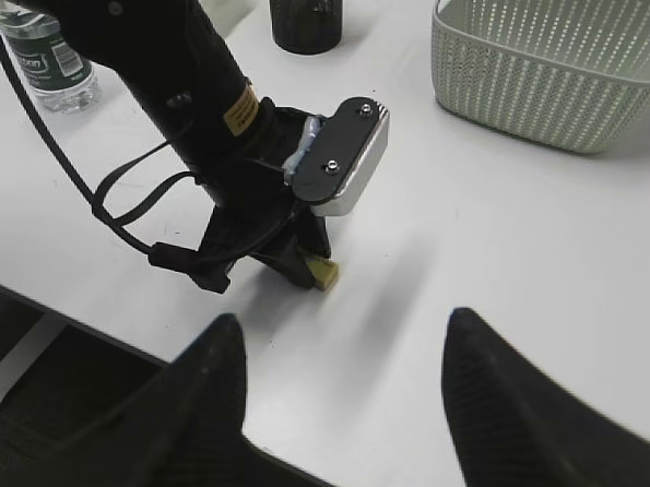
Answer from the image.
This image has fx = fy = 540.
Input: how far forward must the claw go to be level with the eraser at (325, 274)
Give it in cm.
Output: 24.0 centimetres in the pointing direction.
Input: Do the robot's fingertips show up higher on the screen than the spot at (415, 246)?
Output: No.
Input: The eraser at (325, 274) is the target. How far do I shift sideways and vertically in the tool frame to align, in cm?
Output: Shift 1.1 centimetres to the left and 10.7 centimetres down.
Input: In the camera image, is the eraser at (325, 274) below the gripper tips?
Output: No.
